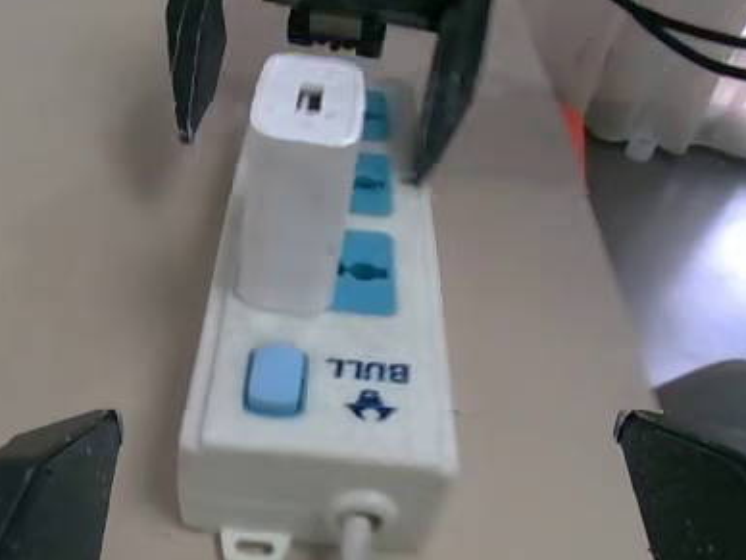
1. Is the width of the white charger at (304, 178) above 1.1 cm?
Yes.
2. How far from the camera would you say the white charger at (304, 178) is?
14.9 cm.
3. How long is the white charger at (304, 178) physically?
5.5 cm.
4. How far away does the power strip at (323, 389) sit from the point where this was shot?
16.2 cm.
